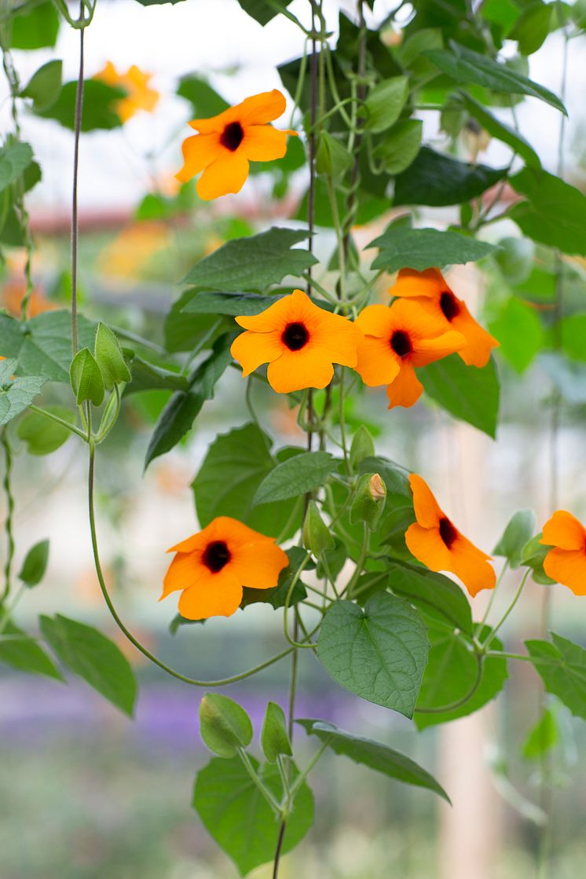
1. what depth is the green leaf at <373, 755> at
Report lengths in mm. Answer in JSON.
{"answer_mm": 471}
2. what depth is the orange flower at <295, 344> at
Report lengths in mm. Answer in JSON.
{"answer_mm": 425}
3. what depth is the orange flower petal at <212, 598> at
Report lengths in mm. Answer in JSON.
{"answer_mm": 434}
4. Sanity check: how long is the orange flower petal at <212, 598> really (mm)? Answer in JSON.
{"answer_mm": 21}
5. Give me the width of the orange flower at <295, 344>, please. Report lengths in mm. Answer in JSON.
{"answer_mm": 38}
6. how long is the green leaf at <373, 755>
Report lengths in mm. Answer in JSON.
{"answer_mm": 57}
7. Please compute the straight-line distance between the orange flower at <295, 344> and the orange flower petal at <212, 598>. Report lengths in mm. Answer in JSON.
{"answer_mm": 84}
